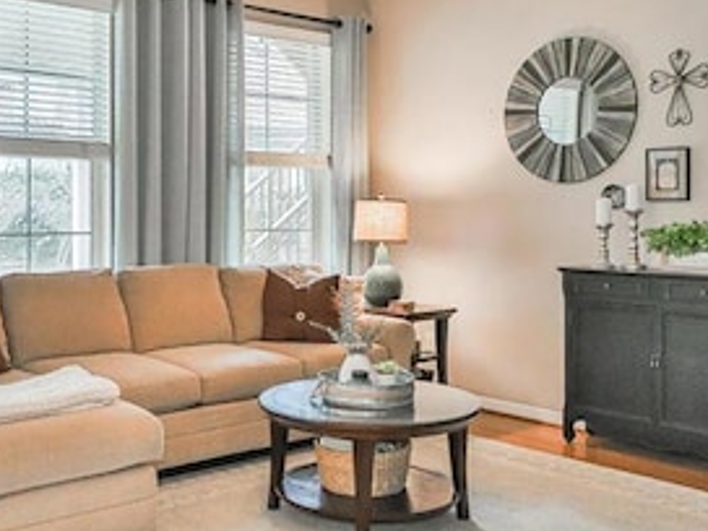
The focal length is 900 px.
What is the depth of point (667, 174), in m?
4.799
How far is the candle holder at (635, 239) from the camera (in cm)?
481.1
